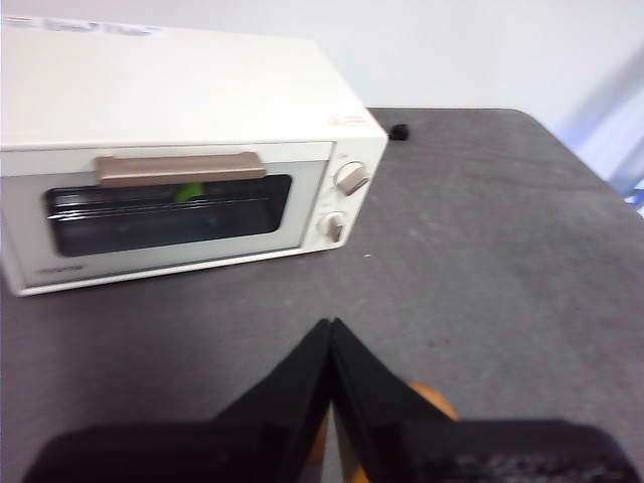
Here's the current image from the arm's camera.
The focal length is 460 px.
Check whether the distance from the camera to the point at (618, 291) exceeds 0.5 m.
Yes.
